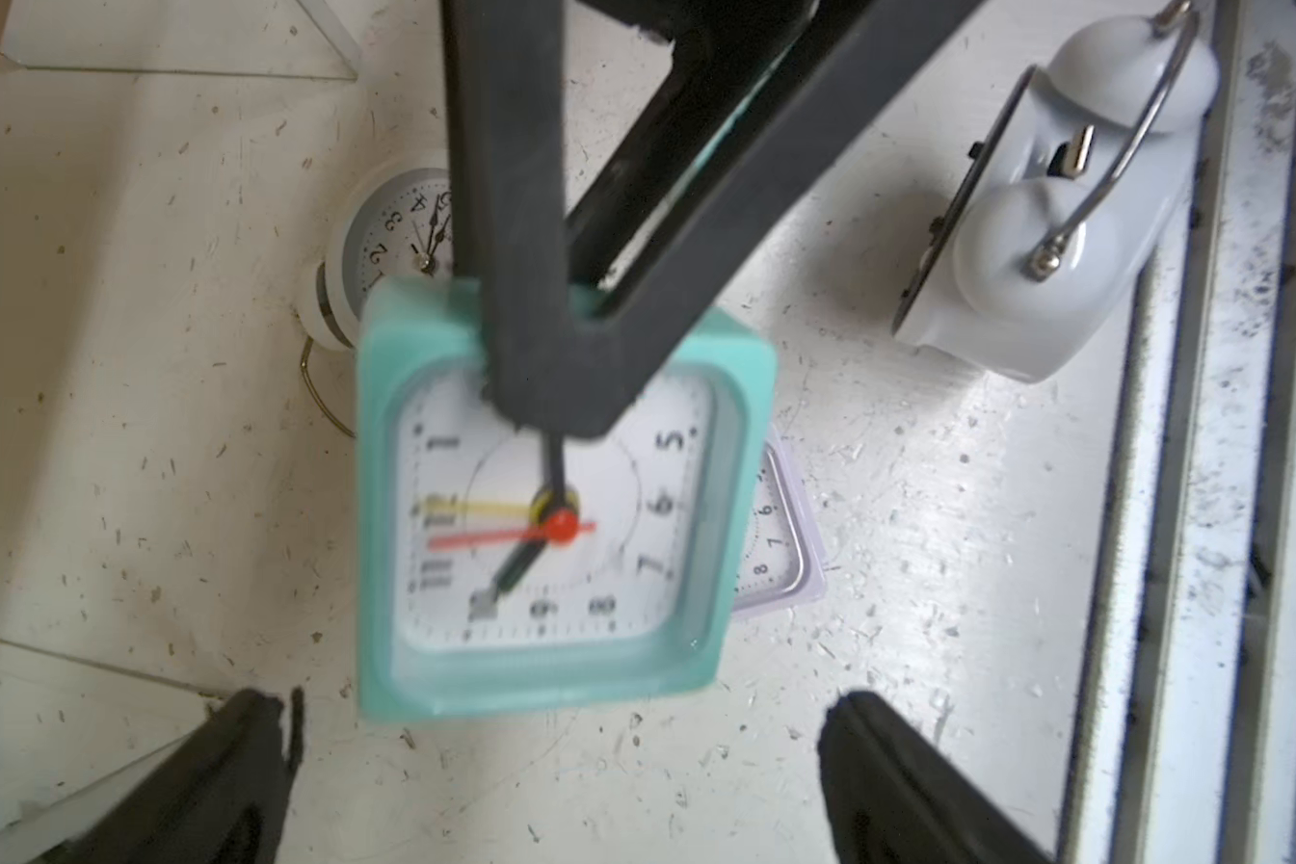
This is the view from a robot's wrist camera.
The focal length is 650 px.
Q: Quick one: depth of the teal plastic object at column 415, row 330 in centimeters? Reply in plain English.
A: Relative to the camera, the teal plastic object at column 415, row 330 sits at a depth of 8.0 cm.
